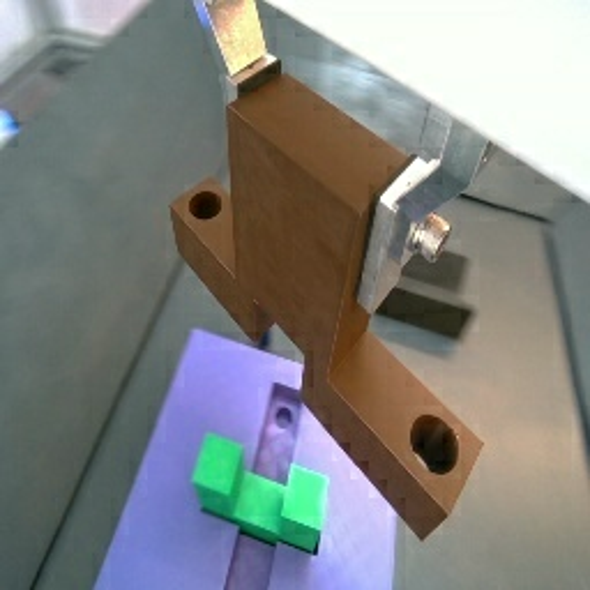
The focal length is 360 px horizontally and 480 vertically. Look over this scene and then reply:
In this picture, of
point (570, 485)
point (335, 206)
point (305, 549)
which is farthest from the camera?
point (570, 485)

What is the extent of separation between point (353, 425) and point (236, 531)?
0.189m

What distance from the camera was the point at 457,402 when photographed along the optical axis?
0.432 m

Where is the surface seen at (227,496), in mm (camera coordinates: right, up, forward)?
(-46, -112, 271)

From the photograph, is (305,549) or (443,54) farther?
(305,549)

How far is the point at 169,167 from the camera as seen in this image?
51.8 centimetres

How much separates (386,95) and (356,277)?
56.3 cm

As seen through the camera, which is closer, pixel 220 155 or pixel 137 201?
pixel 137 201

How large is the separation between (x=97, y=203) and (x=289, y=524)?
346mm

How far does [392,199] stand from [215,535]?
0.274 meters

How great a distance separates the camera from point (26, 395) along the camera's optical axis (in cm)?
33.6

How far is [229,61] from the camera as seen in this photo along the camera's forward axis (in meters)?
0.138

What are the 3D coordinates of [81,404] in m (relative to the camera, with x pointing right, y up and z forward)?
(-0.215, -0.084, 0.374)

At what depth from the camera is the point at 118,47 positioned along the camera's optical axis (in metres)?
0.484

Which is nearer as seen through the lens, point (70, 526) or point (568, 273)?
point (70, 526)

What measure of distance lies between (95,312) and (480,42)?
0.423m

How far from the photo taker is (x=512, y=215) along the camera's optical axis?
1.974ft

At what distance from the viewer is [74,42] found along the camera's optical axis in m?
0.857

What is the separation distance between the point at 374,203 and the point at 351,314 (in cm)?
4.5

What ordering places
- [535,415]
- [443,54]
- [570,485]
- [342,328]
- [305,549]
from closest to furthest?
[443,54] → [342,328] → [305,549] → [570,485] → [535,415]

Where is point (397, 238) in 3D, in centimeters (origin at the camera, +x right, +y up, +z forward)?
(3.5, 1.4, 11.5)

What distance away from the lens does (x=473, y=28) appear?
0.060 m

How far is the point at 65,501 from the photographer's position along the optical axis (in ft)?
1.143
